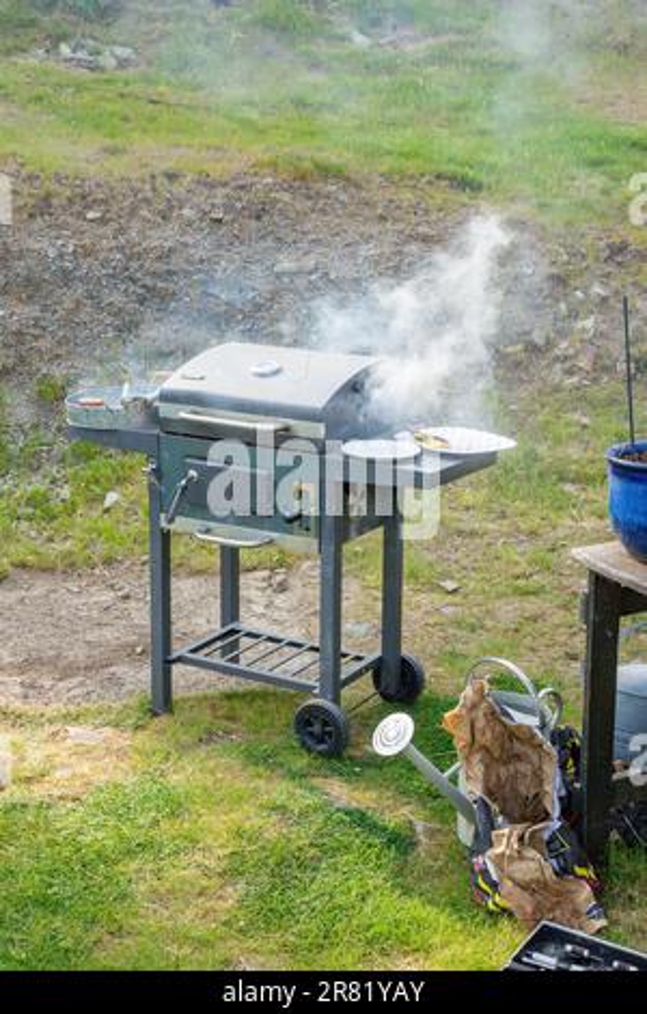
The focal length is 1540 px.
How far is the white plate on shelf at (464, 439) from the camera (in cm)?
543.8
